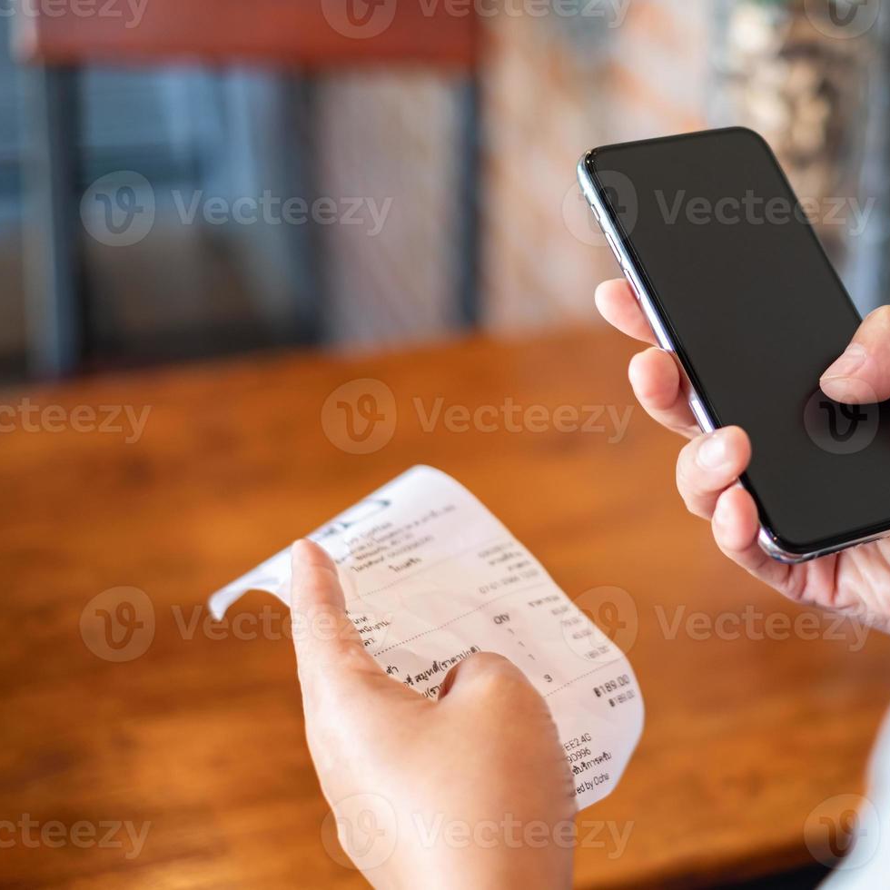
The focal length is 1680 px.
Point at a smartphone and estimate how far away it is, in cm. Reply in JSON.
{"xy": [759, 335], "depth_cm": 53.4}
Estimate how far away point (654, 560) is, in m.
0.66
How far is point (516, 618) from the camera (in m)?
0.51
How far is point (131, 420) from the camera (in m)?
0.71
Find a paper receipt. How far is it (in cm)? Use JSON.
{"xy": [469, 610], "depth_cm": 50.3}
